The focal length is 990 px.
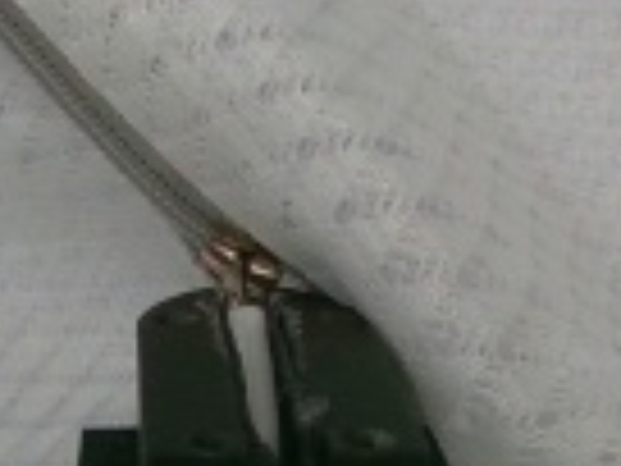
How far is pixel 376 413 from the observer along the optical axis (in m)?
0.081

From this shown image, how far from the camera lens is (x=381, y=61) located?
0.354 ft

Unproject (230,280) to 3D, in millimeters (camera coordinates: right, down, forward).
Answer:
(-9, 5, 108)

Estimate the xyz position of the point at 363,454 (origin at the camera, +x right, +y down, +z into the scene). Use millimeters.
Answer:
(4, 17, 76)

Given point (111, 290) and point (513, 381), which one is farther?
point (111, 290)

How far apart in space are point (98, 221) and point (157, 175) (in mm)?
21

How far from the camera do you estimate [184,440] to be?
0.076 meters

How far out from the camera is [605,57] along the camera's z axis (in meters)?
0.141

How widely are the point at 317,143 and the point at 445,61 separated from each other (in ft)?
0.105

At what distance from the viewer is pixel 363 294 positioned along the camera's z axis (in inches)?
3.87

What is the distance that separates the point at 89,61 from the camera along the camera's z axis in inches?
4.00

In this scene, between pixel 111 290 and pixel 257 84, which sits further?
pixel 111 290

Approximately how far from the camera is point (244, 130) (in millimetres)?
98

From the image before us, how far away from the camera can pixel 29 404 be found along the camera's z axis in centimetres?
12.0

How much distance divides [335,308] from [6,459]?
0.157 ft
